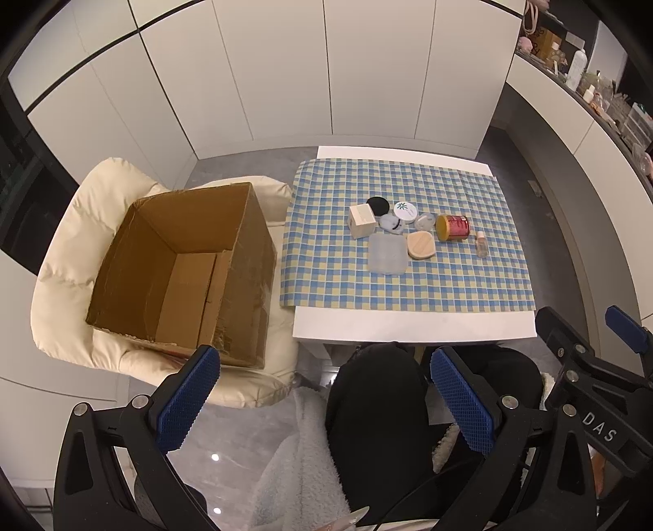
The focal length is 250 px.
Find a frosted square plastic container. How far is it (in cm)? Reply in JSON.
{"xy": [386, 249], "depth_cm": 49.9}
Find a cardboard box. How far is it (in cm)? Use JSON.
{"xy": [184, 277], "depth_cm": 56.6}
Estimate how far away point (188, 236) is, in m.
0.526
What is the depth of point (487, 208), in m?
0.561
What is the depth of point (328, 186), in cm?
60.8
